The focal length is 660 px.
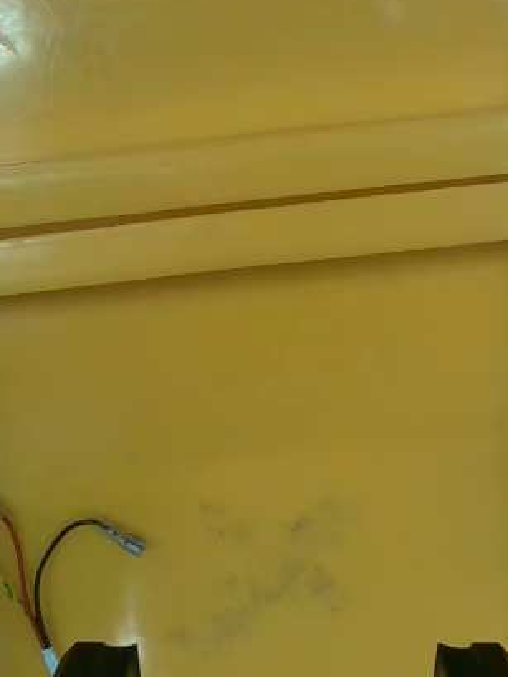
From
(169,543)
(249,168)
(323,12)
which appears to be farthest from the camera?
(169,543)

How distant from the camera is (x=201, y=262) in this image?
17.6 centimetres

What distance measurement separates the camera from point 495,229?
0.169 metres

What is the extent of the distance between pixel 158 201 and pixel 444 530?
0.583 feet

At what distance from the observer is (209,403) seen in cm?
25.5

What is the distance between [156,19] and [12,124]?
2.45 inches

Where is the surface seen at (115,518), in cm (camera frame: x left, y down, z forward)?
(5.7, 7.4, 27.0)

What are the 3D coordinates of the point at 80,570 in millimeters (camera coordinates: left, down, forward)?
(73, 98, 277)

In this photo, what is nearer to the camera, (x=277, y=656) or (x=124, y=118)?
(x=124, y=118)

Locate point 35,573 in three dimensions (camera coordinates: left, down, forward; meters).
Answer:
(0.092, 0.099, 0.279)

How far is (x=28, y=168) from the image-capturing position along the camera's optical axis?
178mm

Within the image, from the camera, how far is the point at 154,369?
25.3 centimetres

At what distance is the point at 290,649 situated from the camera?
281mm

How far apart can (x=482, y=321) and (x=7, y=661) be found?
0.821 feet

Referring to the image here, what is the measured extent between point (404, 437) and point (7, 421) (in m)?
0.156

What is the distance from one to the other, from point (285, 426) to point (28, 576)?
0.423 ft

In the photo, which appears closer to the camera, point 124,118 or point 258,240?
point 258,240

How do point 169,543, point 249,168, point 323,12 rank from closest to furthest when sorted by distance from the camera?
point 249,168, point 323,12, point 169,543

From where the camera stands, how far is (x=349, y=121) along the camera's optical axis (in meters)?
0.226

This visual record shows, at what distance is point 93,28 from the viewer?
22.4 centimetres

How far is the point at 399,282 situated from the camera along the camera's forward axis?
0.239 m

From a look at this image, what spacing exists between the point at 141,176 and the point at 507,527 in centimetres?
19.9

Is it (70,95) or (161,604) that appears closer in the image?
(70,95)
